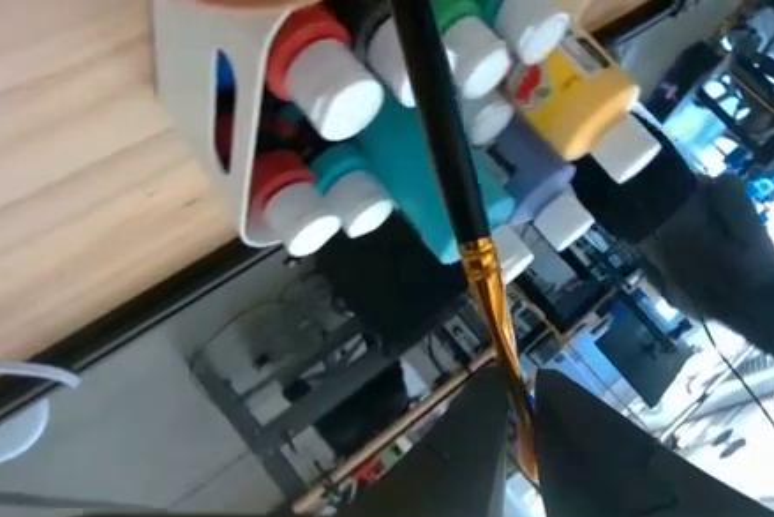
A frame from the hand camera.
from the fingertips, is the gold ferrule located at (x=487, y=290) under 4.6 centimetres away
yes
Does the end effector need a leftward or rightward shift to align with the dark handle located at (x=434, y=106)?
left
